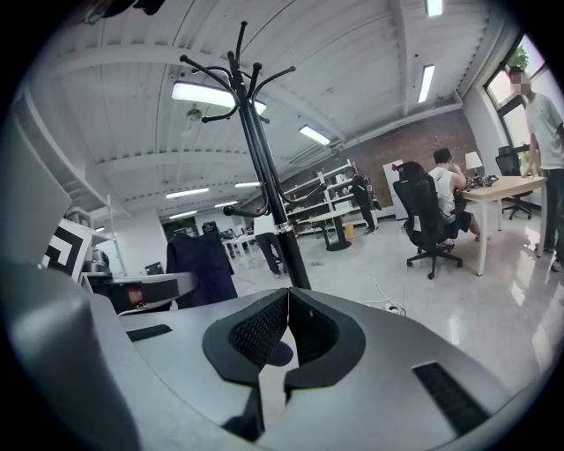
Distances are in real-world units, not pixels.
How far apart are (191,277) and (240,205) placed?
6135mm

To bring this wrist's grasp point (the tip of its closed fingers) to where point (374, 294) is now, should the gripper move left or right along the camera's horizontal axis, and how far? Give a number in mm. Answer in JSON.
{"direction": "right", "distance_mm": 865}

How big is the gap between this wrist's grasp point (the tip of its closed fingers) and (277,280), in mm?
2243

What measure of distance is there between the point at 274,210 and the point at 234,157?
346.4 cm

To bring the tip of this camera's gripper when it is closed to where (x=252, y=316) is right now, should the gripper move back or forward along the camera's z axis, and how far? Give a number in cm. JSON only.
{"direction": "back", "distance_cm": 4.0}

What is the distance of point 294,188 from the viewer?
4800 millimetres

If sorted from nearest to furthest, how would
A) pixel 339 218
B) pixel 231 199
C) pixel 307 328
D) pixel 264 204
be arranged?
pixel 307 328 < pixel 264 204 < pixel 339 218 < pixel 231 199

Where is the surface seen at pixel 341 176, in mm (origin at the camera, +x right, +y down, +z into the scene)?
(1608, -1422, 3649)

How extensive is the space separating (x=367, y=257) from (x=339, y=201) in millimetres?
2340

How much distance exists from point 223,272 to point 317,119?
126.15 inches

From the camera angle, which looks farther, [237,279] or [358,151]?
[358,151]

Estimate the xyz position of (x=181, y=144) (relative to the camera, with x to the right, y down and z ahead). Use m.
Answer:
(-1.834, -1.414, 1.762)

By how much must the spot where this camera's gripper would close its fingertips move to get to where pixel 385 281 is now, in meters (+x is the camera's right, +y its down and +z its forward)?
(1.069, 0.559, 1.075)

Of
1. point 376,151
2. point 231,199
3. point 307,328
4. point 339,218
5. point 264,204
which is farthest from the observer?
point 231,199

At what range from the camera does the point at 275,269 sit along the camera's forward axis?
2301mm

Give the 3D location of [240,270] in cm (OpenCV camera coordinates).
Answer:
(-122.0, 120.6, 327.0)

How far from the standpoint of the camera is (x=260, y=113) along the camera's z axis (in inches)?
60.89

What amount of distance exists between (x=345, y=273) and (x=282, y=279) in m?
1.023

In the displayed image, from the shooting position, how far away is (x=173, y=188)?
322.8 centimetres

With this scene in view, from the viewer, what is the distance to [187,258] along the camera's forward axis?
144 millimetres

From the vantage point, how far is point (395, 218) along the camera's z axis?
3.117m

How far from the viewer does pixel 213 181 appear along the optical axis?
4.012 meters

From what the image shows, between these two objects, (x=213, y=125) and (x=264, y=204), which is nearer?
(x=264, y=204)

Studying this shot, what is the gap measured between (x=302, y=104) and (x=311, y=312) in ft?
9.339

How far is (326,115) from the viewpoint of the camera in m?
2.408

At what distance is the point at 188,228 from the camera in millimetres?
4412

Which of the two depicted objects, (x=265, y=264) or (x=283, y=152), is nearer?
(x=265, y=264)
